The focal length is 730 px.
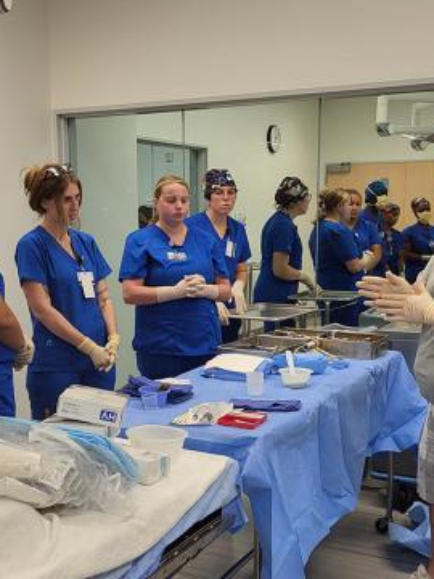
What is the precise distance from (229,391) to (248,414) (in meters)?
0.31

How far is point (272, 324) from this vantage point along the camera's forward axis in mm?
3412

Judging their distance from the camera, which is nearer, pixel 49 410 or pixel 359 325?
pixel 49 410

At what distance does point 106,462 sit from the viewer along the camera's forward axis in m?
1.42

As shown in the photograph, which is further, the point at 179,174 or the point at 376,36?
the point at 179,174

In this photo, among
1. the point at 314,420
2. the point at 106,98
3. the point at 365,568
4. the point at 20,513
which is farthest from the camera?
the point at 106,98

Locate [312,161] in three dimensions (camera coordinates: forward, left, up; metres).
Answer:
(4.00, -0.51, 0.68)

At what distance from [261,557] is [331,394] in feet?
1.98

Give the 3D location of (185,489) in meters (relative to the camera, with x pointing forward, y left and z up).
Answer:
(1.48, 0.06, -0.41)

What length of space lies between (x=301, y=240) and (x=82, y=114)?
5.28ft

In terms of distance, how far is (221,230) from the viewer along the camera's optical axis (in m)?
3.67

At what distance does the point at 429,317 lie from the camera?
85.0 inches

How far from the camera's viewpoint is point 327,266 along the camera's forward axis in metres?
3.99

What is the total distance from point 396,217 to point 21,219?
85.8 inches

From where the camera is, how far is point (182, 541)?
1480mm

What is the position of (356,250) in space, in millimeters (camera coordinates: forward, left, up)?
(3905, -730, 202)

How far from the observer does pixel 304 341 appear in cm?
297

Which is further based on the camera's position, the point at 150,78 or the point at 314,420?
the point at 150,78

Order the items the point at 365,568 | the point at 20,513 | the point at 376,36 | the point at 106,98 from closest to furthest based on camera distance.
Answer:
the point at 20,513 < the point at 365,568 < the point at 376,36 < the point at 106,98

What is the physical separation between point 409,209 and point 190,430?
237cm

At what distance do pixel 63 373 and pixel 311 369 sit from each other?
907 millimetres

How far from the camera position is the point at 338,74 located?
12.4ft

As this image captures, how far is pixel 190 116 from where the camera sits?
440 centimetres
